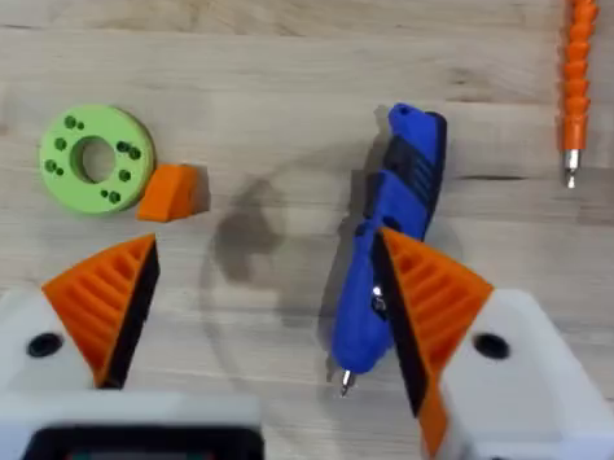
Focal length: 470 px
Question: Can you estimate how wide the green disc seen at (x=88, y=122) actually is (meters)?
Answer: roughly 0.091 m

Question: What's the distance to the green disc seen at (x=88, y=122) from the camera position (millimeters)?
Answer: roughly 373 mm

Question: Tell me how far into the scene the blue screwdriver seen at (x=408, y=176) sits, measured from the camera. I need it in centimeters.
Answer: roughly 34.3 cm

